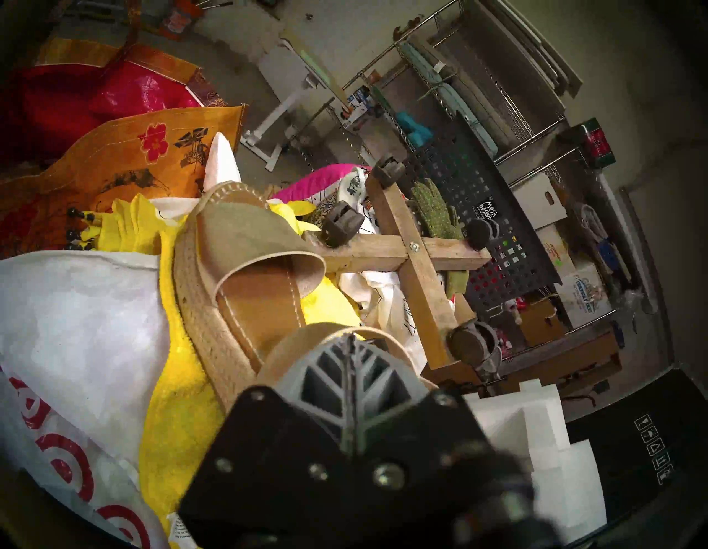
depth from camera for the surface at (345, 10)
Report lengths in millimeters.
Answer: Approximately 2354 millimeters.
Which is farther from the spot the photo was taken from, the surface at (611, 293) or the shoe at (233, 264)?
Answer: The farther one is the surface at (611, 293).
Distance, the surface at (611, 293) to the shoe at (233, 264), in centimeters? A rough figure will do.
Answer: Looks like 249 centimeters.
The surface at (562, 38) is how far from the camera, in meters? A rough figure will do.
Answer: That's 1.60 meters.
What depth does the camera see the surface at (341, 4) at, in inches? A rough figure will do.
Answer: It's about 93 inches away.
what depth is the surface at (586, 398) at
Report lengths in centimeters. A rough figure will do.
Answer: About 204 centimeters.
